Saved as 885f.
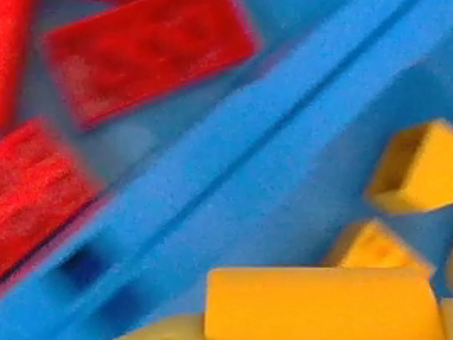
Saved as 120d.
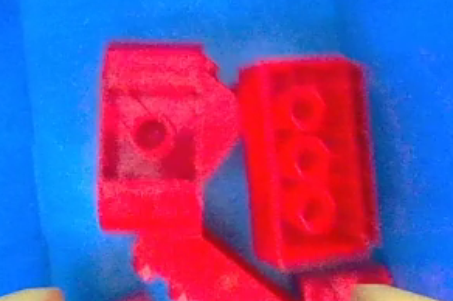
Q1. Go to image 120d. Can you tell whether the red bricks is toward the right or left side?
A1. right

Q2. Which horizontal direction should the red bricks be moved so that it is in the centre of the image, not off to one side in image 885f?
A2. right

